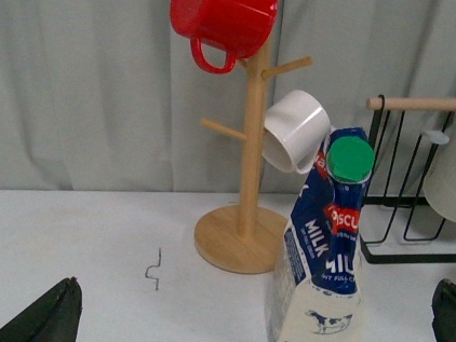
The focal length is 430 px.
1. Suppose the green cap seen at (350, 153) is rotated so it points at the cup seen at (223, 8). Does it then point left or right in the camera's view?
Left.
2. If you traced a finger across the picture starting from its left side, would it hit the green cap seen at (350, 153) after the cup seen at (223, 8)?
Yes.
3. Suppose scene points in front of the lens get negative z values. Which object's z is the maximum of the two, the cup seen at (223, 8) or the wooden mug tree seen at (237, 236)?
The cup.
